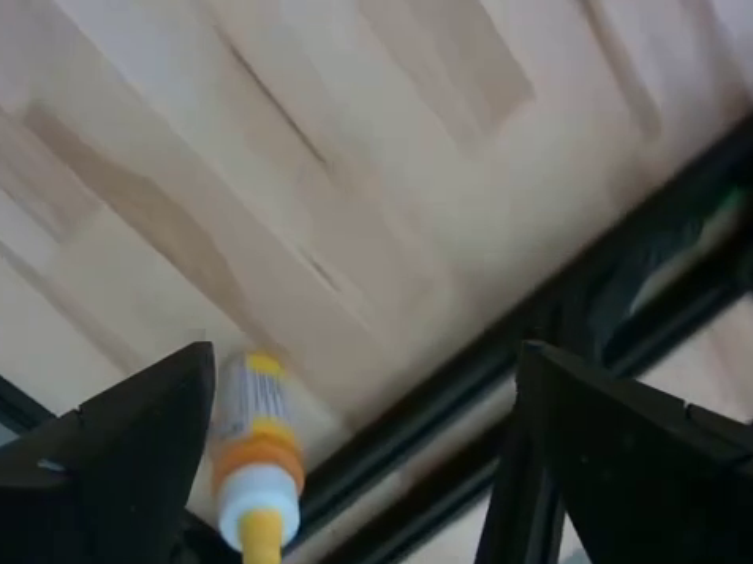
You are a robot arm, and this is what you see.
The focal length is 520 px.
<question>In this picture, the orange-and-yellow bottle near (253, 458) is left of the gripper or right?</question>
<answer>left</answer>
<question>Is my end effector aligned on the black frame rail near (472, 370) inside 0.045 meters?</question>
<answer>No</answer>
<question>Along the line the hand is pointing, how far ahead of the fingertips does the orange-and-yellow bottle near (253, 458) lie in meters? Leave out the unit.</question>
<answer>0.06</answer>
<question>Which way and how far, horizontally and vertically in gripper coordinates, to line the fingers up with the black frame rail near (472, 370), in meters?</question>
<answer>right: 0.06, then down: 0.08</answer>
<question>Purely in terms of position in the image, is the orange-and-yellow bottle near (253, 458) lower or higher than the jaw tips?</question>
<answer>Lower</answer>
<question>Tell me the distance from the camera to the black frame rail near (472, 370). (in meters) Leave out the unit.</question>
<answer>0.27</answer>
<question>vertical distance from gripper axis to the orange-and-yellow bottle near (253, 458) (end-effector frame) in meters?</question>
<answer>down: 0.07</answer>
